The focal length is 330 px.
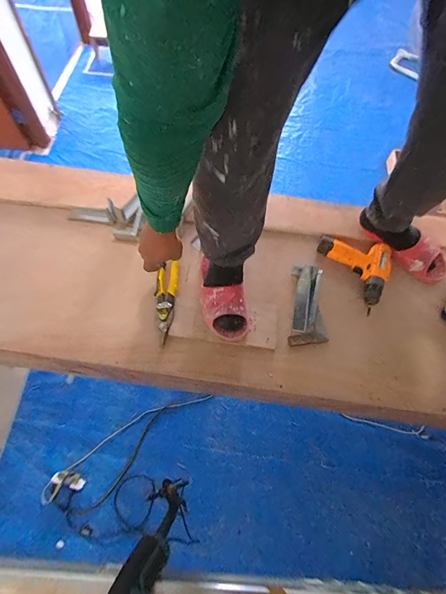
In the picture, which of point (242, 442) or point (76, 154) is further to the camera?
point (76, 154)

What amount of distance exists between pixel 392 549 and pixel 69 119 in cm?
294.0

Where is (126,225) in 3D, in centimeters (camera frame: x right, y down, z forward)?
(-27.8, -20.7, 96.6)

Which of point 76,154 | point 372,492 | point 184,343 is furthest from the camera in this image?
point 76,154

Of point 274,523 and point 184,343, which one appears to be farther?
point 274,523

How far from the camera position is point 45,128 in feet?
6.878

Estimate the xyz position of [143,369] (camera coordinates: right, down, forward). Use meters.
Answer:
(-0.194, 0.177, 0.819)

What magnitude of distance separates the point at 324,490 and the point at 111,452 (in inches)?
35.34

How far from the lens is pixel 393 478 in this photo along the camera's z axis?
4.676 feet

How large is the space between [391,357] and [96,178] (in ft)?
3.224

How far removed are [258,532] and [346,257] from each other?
1.086 metres

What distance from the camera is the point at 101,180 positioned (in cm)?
100.8

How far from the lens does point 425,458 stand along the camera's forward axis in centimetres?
145.6

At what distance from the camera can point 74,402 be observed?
1451 mm

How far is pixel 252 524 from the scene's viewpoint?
4.252 feet

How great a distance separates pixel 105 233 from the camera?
0.965 m

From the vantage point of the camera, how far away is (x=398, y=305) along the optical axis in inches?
35.95

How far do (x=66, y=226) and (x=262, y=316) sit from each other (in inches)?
25.04

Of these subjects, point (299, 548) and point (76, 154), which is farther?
point (76, 154)

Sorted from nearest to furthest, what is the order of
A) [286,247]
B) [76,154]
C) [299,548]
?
[286,247]
[299,548]
[76,154]

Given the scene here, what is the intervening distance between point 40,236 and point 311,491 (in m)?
1.400

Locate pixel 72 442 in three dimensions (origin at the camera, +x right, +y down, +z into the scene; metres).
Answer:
(-0.618, 0.595, 1.370)

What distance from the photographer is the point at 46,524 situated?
1.222 m
